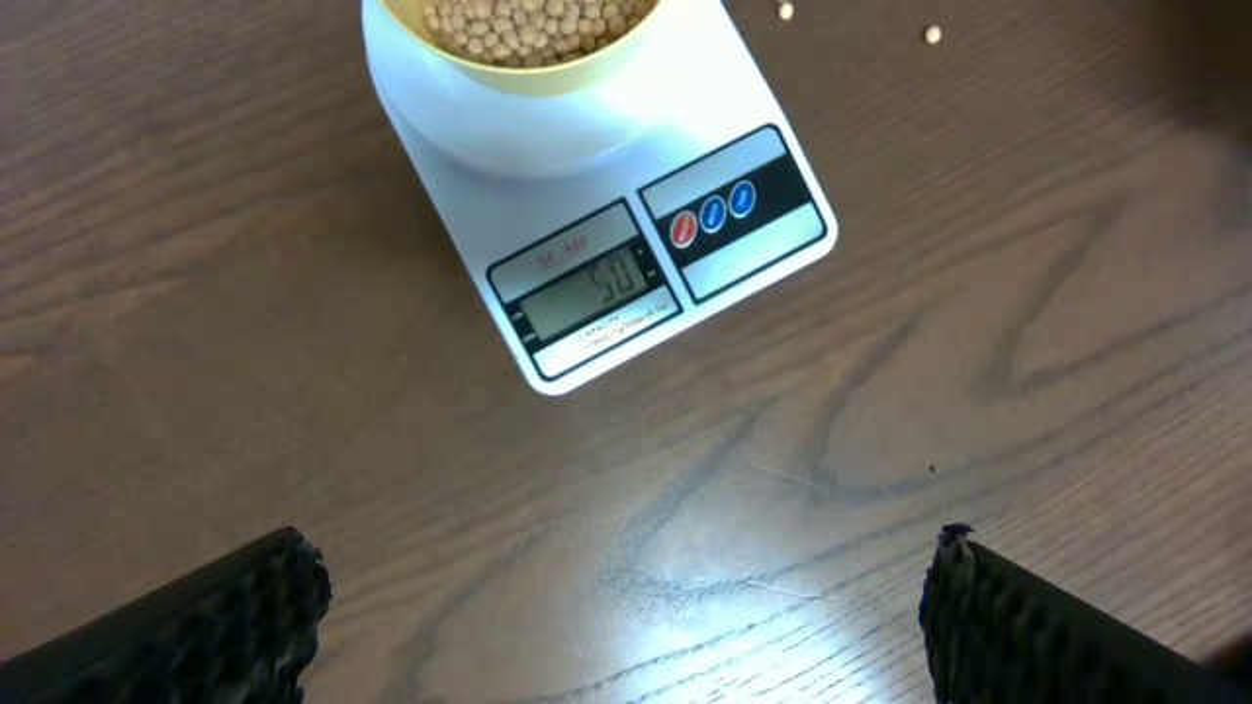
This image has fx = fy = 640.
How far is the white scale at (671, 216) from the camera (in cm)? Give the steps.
Real size ~ 15.0 cm
Opposite edges: (437, 211), (747, 53)
Apparent size = sqrt((747 - 437)**2 + (211 - 53)**2) = 348 px
Distance from the camera = focal length * real size / apparent size = 640 * 15.0 / 348 = 27.6 cm
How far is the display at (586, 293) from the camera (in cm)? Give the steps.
Real size ~ 5.2 cm
Opposite edges: (531, 324), (637, 266)
Apparent size = sqrt((637 - 531)**2 + (324 - 266)**2) = 121 px
Distance from the camera = focal length * real size / apparent size = 640 * 5.2 / 121 = 27.5 cm
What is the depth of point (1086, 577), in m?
0.28
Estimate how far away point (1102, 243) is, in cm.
29.4
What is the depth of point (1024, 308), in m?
0.29
